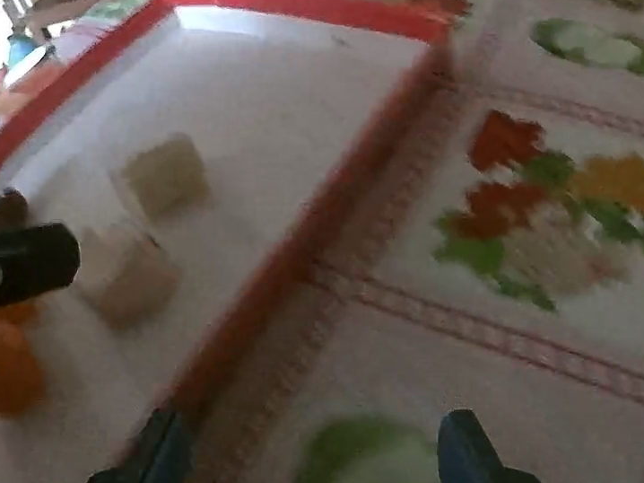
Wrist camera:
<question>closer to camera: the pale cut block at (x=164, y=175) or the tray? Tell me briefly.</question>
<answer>Looks like the pale cut block.</answer>
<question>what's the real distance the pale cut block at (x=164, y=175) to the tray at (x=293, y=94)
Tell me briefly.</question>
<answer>Close to 8.6 cm.</answer>
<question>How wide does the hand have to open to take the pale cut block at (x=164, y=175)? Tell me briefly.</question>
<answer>Maybe 3.1 cm.</answer>
